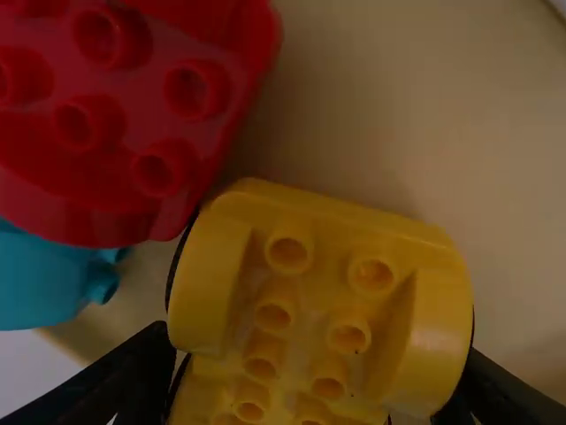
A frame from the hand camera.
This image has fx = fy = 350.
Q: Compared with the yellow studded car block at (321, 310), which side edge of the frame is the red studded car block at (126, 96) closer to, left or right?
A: Left
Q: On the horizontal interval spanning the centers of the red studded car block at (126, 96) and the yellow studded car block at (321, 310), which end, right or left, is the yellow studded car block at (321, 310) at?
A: Right
